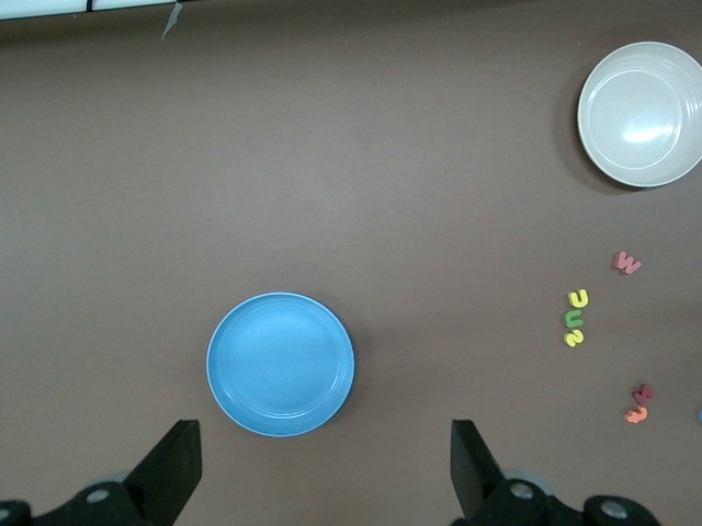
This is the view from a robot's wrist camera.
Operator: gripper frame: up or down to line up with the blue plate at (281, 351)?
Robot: down
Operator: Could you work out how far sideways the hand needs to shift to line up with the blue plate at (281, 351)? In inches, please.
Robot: 3.6 in left
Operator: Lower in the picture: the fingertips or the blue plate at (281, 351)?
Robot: the fingertips
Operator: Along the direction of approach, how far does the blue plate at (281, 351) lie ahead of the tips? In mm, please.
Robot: about 420 mm
